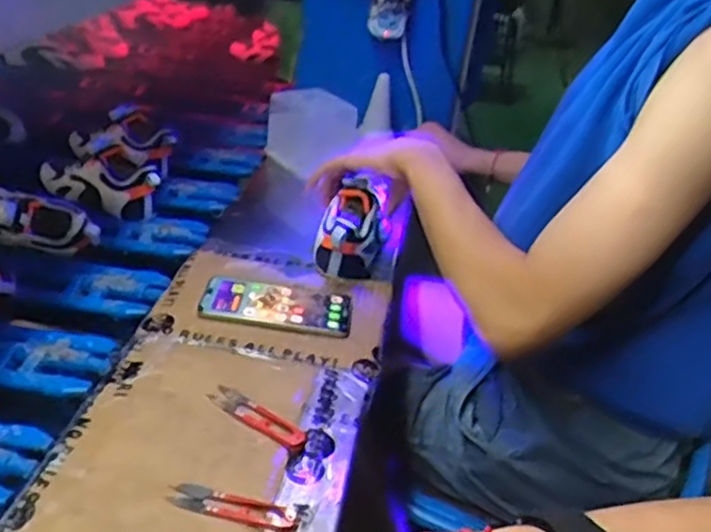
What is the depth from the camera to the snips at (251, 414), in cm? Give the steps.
Edge pixels: (208, 394), (302, 448)
Real size across the view ≈ 9.5 cm
Size in pixels = sqrt((302 - 208)^2 + (448 - 394)^2) = 108 px
Focal length ≈ 720 px
Depth = focal length * real size / size in pixels = 720 * 9.5 / 108 = 63.3 cm
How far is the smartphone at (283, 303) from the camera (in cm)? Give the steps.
Edge pixels: (202, 294), (350, 317)
Real size across the view ≈ 16.2 cm
Size in pixels = sqrt((350 - 202)^2 + (317 - 294)^2) = 150 px
Depth = focal length * real size / size in pixels = 720 * 16.2 / 150 = 77.8 cm
